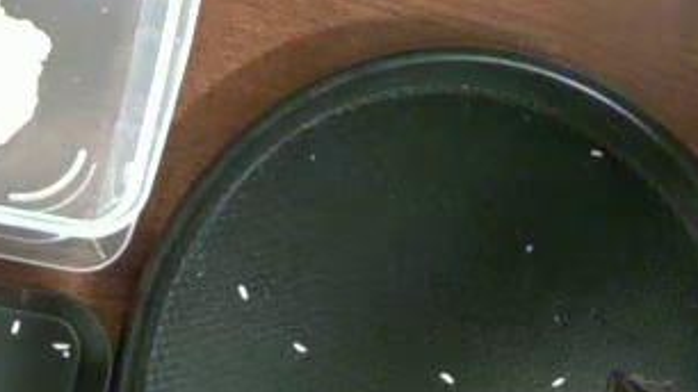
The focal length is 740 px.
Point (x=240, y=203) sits 347mm from the camera.
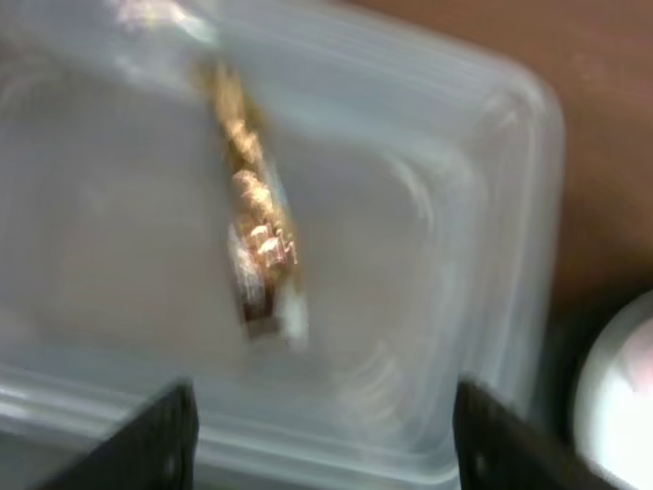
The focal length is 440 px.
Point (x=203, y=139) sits 283mm from the camera.
